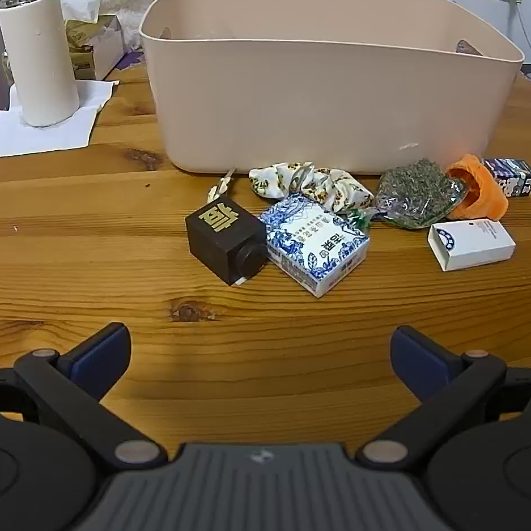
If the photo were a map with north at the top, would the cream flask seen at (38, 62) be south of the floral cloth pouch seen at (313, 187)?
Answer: no
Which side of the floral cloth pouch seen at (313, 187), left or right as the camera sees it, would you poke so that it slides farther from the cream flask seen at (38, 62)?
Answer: left
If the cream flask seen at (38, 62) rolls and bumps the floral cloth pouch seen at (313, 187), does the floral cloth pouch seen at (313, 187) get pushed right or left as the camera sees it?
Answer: right
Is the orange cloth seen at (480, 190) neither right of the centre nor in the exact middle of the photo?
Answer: no
